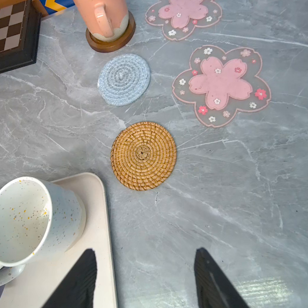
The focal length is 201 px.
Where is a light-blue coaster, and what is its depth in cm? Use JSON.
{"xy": [123, 80], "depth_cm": 37.8}
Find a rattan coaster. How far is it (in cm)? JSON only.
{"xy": [143, 155], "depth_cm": 31.9}
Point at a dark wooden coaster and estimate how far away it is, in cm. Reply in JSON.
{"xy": [113, 44], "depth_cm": 41.0}
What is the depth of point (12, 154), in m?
0.38
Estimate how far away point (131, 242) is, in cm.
28.4
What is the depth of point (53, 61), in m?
0.45
